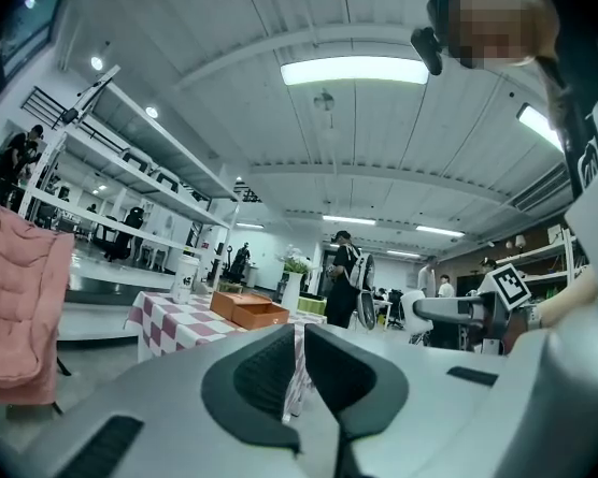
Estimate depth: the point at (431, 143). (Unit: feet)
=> That's 5 feet.
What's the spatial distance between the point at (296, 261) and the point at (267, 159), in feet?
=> Estimated: 9 feet.
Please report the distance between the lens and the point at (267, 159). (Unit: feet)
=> Around 9 feet.
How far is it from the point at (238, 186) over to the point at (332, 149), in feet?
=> ~15 feet
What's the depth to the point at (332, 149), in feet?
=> Estimated at 7 feet.
